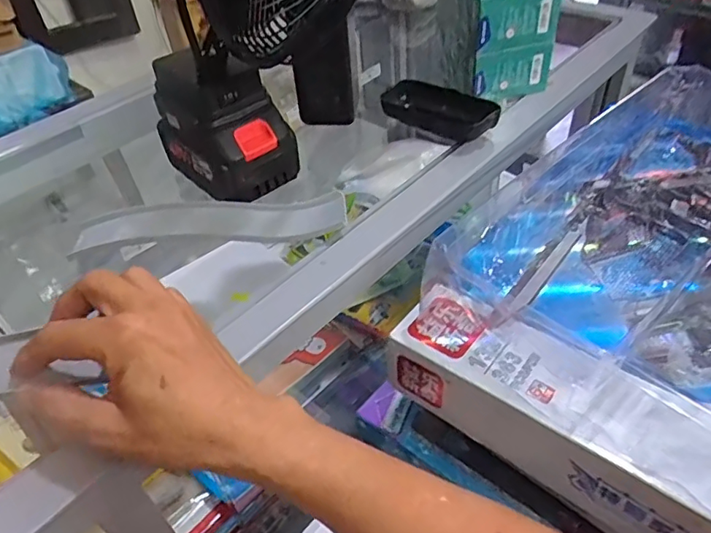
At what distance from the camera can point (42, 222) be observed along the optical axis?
8.197 feet

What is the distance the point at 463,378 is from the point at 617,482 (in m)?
0.112

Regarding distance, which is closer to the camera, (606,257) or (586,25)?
(606,257)

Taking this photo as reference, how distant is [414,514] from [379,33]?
85.7cm

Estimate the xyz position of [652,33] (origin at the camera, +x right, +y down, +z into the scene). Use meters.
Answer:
(0.949, -0.744, 1.752)

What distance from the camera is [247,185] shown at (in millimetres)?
436

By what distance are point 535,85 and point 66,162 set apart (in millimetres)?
2389

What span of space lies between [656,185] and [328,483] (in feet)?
1.380

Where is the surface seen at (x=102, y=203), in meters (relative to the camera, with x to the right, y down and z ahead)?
(-1.177, -0.294, 2.556)

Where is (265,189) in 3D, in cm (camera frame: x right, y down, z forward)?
(-7.4, -6.3, 45.1)

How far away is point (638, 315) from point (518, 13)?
293 mm

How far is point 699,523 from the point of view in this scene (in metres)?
0.310

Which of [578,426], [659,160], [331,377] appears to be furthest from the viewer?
[331,377]

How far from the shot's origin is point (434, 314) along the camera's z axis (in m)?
0.427

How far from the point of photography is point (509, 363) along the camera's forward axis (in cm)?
38.7

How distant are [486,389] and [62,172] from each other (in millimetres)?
2528

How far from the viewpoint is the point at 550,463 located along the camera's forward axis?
37.0cm

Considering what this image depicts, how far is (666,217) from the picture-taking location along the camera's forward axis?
0.475 metres

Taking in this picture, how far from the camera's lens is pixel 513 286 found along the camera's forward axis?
0.435 meters

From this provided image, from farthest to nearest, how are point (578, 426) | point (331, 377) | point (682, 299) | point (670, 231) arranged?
point (331, 377) → point (670, 231) → point (682, 299) → point (578, 426)

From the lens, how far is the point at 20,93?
1.804 metres

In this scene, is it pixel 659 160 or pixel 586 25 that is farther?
pixel 586 25

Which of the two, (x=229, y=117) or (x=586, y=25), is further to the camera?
(x=586, y=25)
